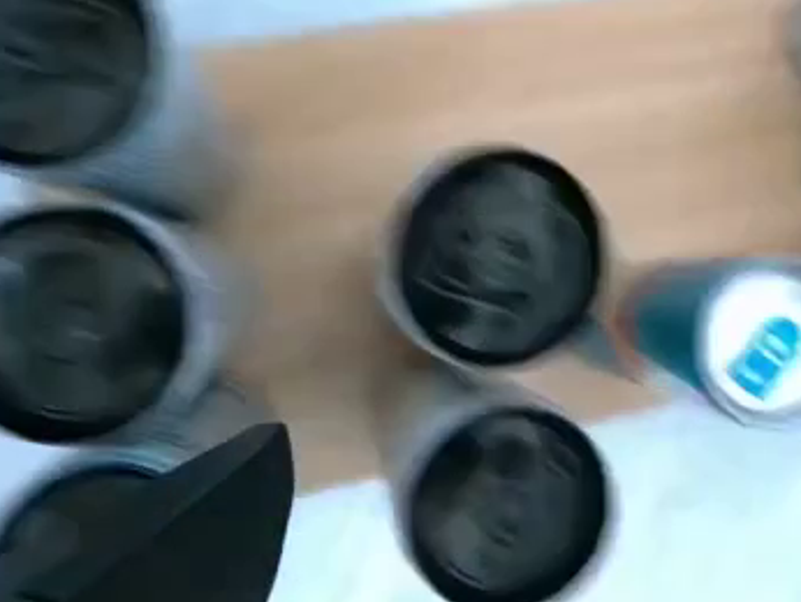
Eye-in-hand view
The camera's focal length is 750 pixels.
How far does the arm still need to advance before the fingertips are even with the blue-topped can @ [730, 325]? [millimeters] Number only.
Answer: 116
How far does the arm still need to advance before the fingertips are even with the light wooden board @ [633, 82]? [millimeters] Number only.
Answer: 274
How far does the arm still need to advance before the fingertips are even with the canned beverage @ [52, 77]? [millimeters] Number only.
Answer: 78
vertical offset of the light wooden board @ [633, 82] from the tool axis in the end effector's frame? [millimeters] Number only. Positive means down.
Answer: -47
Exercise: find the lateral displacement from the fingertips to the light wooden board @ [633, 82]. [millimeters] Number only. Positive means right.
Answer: 58
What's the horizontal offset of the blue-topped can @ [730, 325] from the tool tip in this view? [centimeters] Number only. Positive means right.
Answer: 6.2
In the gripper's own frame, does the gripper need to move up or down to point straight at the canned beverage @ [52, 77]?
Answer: up
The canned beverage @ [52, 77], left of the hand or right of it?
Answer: left
